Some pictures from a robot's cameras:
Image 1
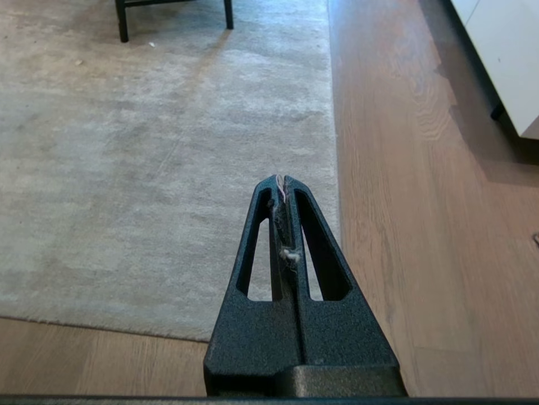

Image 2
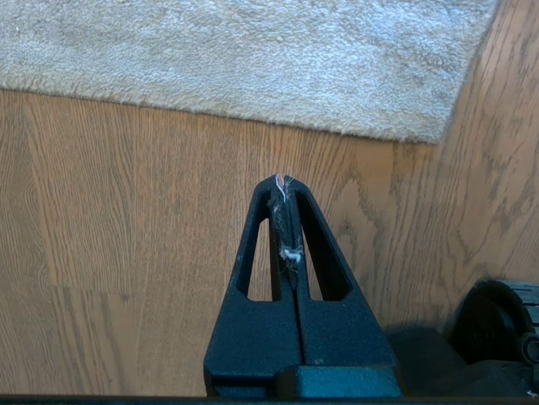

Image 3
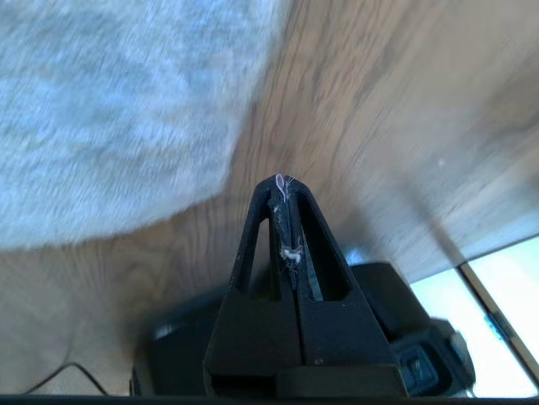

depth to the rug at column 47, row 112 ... 189mm
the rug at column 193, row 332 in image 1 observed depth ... 718mm
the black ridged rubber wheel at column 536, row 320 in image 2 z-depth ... 421mm
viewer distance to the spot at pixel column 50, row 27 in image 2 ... 374mm
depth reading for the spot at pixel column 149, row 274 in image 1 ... 783mm
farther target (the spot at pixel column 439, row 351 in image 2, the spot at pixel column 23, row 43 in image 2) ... the spot at pixel column 439, row 351 in image 2
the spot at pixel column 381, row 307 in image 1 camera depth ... 801mm
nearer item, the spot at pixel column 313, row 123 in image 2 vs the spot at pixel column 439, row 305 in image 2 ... the spot at pixel column 313, row 123 in image 2
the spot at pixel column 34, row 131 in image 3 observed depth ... 195mm
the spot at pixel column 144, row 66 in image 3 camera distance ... 192mm
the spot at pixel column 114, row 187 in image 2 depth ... 461mm
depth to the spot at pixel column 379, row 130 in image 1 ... 1153mm
